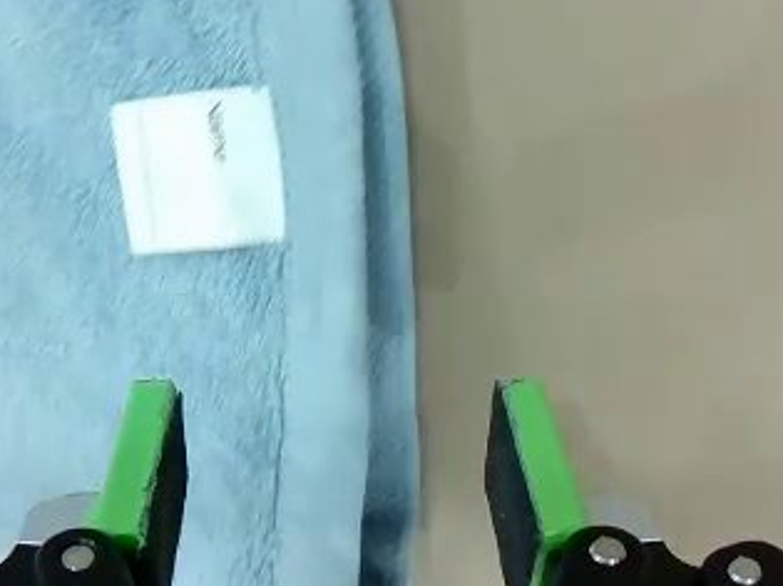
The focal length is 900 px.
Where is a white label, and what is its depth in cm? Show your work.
Position in the image: (197, 152)
Edges: (189, 95), (211, 250)
Apparent size = √((211 - 189)² + (250 - 95)²) = 157 px
Real size ≈ 3.3 cm
Distance = focal length · real size / apparent size = 900 · 3.3 / 157 = 18.9 cm
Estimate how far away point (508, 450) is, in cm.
13.0
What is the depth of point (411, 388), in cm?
18.9
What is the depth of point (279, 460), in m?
0.201
